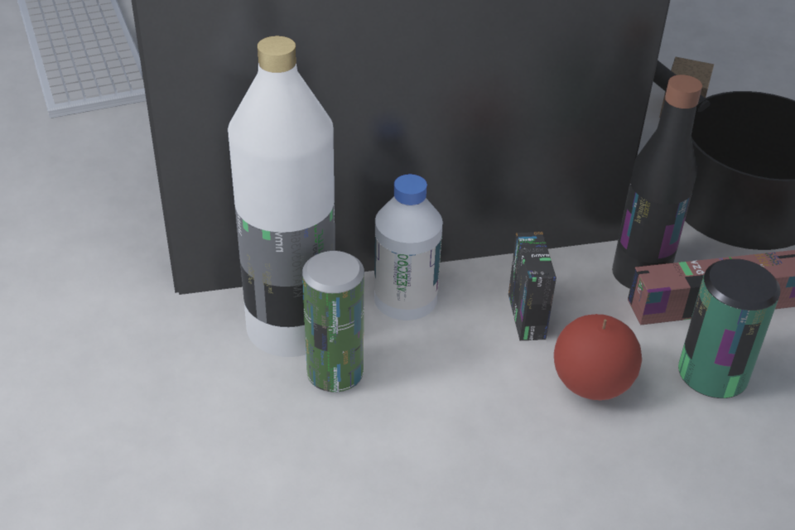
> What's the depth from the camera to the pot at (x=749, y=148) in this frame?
About 1276 mm.
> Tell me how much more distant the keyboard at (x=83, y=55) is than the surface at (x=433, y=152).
357 mm, approximately.
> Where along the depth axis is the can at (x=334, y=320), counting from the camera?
I'd estimate 934 mm.
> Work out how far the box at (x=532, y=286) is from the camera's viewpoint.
Maybe 1009 mm.
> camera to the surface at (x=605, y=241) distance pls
1173 mm or so.
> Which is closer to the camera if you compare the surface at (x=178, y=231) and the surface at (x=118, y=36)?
Should be the surface at (x=178, y=231).
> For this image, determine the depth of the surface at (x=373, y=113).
999 mm or so.
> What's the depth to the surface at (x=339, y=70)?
I'd estimate 961 mm.
